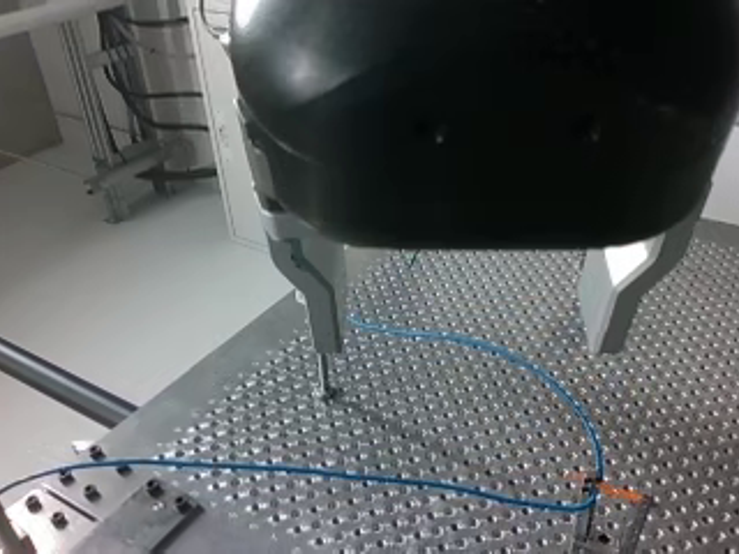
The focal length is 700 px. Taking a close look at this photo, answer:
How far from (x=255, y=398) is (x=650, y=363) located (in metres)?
0.376

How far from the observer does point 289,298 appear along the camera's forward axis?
77.7 cm

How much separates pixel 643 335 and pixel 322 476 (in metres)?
0.358

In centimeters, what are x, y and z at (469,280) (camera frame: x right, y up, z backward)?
(11.4, -0.4, -79.4)

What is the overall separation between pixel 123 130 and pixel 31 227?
443mm

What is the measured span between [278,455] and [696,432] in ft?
1.167

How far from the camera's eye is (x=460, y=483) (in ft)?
1.811

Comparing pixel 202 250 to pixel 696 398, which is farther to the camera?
pixel 202 250

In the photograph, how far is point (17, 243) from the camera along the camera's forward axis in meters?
2.337

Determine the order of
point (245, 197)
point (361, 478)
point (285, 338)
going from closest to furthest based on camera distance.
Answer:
1. point (361, 478)
2. point (285, 338)
3. point (245, 197)

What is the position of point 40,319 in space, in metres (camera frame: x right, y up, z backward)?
(-0.898, -0.118, -1.987)

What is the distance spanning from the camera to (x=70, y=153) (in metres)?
2.929

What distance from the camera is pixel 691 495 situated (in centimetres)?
53.2

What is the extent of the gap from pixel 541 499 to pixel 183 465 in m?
0.282

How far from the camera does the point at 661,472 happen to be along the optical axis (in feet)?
1.813

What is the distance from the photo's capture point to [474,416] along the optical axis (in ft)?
2.012

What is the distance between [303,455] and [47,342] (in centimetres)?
153.4

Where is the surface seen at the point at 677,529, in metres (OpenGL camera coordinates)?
(0.228, -0.188, -0.506)

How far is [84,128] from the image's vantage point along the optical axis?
2918 mm

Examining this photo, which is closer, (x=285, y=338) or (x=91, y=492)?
(x=91, y=492)

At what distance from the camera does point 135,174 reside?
2390 mm

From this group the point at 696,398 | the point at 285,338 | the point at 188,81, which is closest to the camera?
the point at 696,398

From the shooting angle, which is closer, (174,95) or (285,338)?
(285,338)
